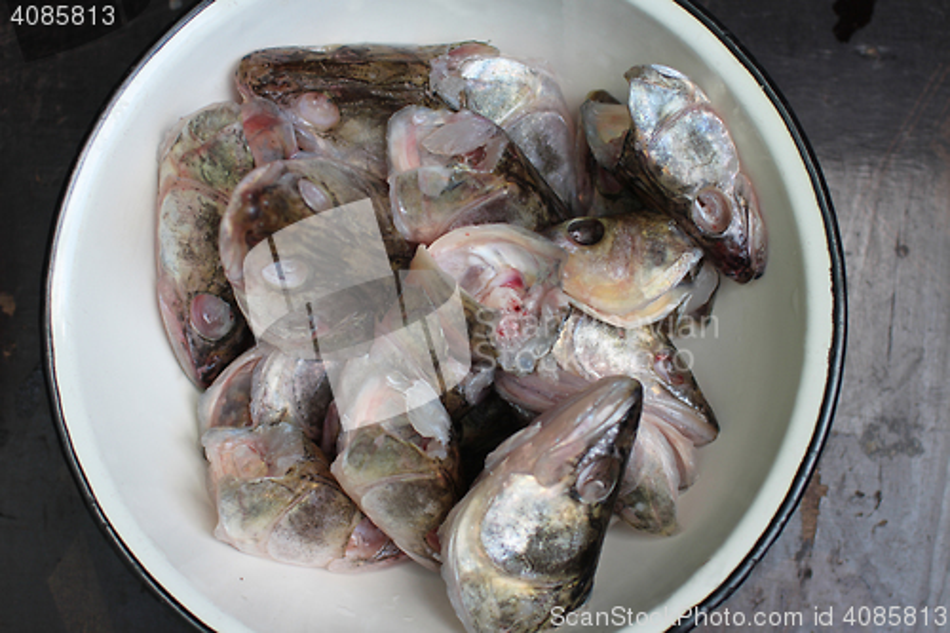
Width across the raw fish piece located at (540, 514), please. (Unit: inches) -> 2 in.
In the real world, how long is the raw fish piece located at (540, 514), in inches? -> 4 in.
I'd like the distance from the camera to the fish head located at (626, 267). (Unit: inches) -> 11 in.
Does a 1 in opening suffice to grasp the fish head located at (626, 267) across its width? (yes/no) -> No.
